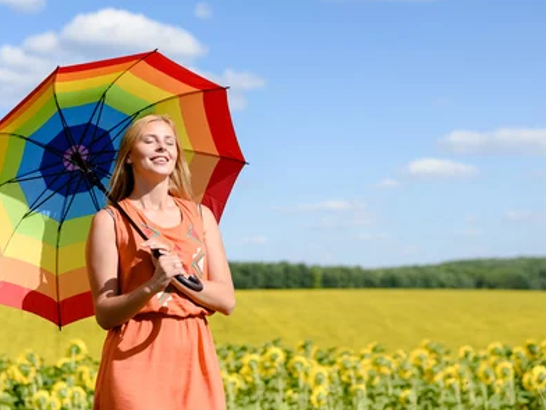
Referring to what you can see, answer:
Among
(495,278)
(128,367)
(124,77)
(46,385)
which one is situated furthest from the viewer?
(495,278)

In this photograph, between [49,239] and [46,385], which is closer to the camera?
[49,239]

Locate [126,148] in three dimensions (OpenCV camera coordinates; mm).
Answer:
(-558, -214, 3678)

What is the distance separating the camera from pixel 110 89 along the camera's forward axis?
13.3ft

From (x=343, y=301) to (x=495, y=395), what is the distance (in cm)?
1744

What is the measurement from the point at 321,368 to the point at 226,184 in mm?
3837

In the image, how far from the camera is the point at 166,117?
3765 millimetres

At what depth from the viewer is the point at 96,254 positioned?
3543mm

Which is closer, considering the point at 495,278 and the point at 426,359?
the point at 426,359

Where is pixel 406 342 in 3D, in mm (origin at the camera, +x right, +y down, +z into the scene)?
(2616, 2698, 19227)

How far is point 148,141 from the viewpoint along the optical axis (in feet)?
12.0

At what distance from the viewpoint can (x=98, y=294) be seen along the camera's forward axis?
3.50 metres

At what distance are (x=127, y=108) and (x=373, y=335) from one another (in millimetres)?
16182

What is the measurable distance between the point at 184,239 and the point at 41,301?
3.33 feet

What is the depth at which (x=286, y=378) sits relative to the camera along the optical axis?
8113 millimetres

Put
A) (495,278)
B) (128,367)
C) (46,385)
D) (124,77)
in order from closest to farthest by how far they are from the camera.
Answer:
(128,367) → (124,77) → (46,385) → (495,278)

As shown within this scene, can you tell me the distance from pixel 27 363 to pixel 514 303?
20955 millimetres

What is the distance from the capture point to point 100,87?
4.06m

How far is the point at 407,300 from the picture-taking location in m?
27.2

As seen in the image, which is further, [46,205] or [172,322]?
[46,205]

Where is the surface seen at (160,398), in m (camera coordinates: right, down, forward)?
(-0.40, 0.68, 3.45)

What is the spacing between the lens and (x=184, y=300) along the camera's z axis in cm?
348

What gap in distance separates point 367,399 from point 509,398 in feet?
3.96
